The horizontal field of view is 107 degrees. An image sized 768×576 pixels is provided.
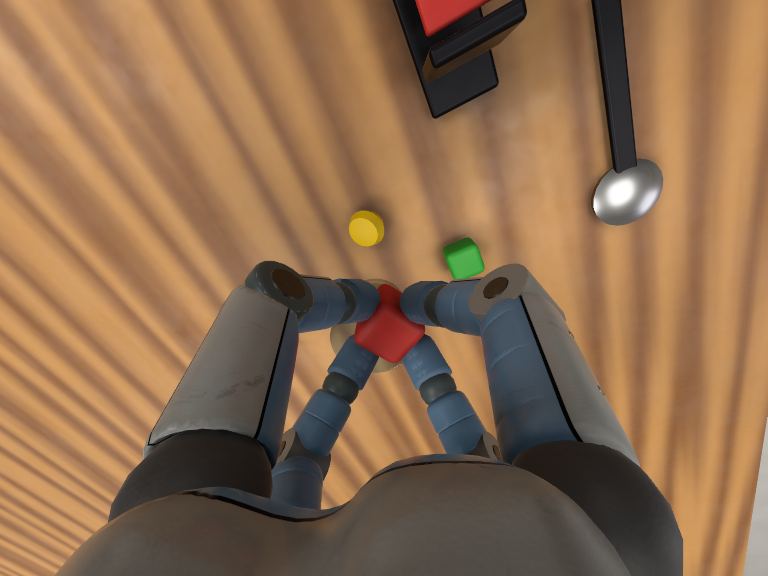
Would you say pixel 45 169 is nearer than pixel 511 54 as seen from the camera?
No

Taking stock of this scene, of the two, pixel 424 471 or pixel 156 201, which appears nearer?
pixel 424 471

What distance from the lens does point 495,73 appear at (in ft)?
0.64

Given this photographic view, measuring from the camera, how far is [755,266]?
0.848ft

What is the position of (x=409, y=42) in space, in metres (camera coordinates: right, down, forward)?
(0.017, -0.164, 0.189)

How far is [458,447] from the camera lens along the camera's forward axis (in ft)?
0.40

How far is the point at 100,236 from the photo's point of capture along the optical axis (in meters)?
0.26

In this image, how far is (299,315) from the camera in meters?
0.09

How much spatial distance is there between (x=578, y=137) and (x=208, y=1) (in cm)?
27.9

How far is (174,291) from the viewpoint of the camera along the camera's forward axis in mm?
288

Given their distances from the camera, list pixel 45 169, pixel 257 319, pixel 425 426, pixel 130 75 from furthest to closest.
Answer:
pixel 425 426 > pixel 45 169 > pixel 130 75 > pixel 257 319

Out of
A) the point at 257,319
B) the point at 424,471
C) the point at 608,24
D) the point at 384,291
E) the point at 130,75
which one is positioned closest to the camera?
the point at 424,471

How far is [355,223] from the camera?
0.23m

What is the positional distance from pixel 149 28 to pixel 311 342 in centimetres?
27.9

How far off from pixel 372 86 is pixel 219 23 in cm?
11.1

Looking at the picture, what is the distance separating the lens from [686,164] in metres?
0.22

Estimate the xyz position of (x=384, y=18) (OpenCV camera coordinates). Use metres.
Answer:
(0.000, -0.182, 0.190)

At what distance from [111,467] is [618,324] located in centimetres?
70.1

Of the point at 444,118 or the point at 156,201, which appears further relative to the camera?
the point at 156,201

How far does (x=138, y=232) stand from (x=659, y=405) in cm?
59.2

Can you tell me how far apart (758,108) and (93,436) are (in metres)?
0.78

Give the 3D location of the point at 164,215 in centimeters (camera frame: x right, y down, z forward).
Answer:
(-19.7, -6.5, 25.4)

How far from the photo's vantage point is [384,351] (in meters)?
0.15
